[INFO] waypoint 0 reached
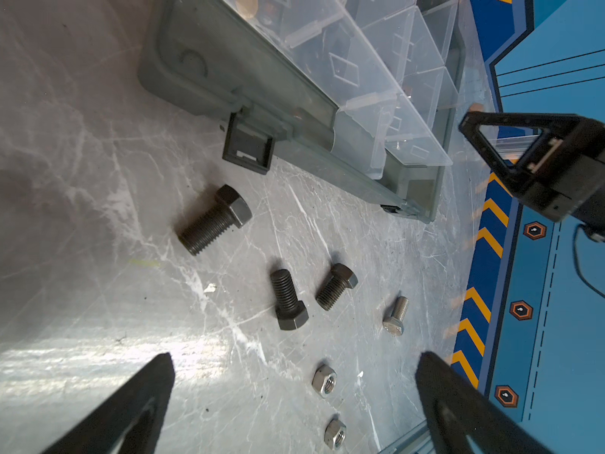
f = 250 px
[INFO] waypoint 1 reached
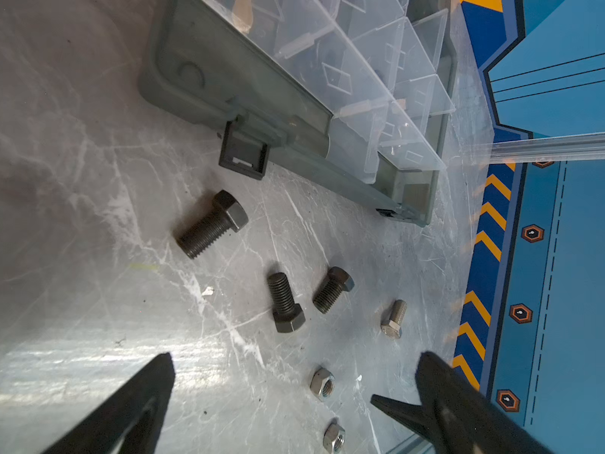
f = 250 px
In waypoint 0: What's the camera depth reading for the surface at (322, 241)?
9.4 inches
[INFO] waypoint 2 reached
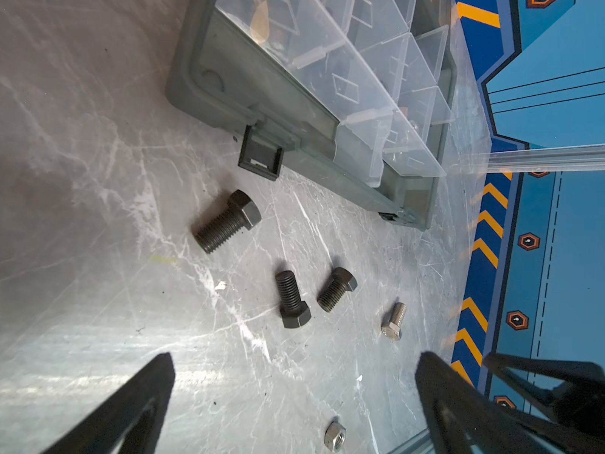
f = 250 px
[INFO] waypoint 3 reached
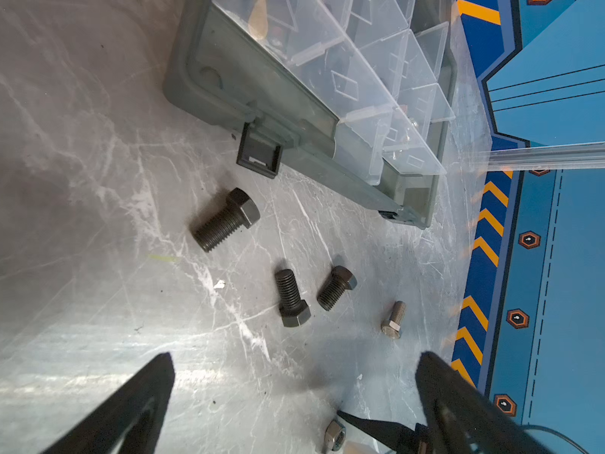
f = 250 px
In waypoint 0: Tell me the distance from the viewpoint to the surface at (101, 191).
4.7 inches
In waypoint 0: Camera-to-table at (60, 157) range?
4.2 inches
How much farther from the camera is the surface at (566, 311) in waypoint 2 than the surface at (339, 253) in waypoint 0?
14.0 inches
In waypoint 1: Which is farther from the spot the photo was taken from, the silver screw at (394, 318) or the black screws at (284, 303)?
The silver screw
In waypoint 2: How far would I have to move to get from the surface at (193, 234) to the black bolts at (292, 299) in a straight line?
3.6 inches
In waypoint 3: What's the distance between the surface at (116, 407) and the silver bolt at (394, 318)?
13.8 inches
